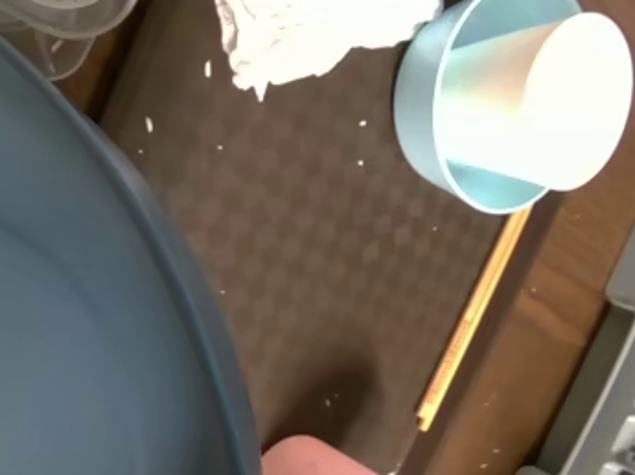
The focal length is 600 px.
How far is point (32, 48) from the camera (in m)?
0.239
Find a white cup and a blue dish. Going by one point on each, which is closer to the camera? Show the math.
White cup: pixel (538, 85), depth ≈ 26.1 cm
Blue dish: pixel (525, 2), depth ≈ 29.7 cm
Depths: 26.1 < 29.7
Closer: white cup
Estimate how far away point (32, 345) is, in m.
0.134
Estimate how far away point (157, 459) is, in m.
0.124
